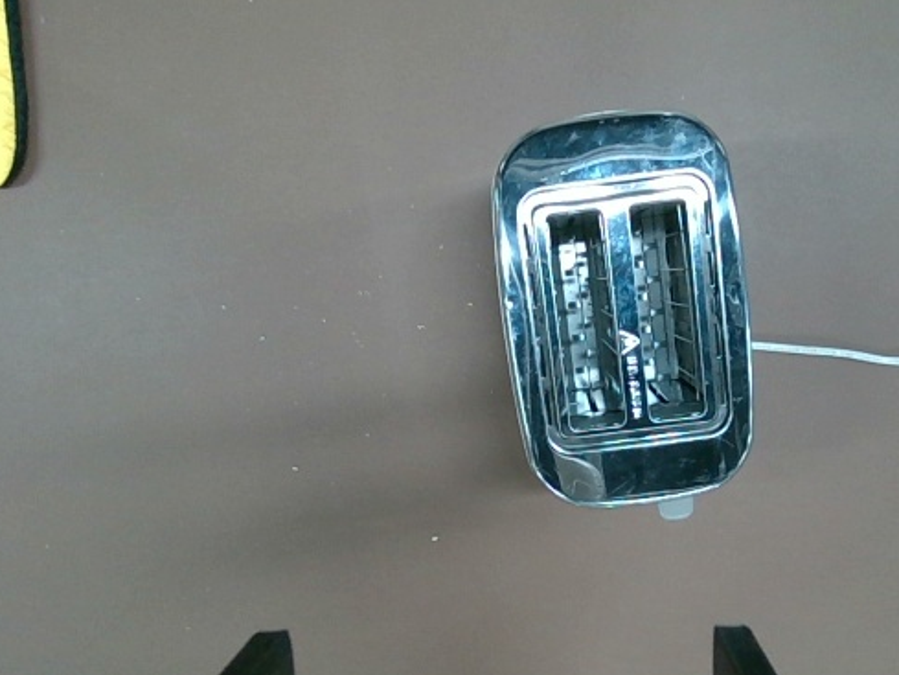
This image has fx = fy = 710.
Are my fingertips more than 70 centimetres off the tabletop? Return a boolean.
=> False
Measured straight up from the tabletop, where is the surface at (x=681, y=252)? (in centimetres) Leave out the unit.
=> 17.1
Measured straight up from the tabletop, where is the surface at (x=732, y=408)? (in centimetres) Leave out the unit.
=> 17.9
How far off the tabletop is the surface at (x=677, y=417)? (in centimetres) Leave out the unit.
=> 17.6
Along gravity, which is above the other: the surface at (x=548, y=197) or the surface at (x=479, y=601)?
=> surface at (x=548, y=197)
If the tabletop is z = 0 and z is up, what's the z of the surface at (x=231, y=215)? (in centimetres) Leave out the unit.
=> 0.0
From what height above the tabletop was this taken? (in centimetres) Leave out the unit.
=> 62.8
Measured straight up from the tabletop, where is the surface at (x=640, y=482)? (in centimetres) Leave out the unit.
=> 18.0
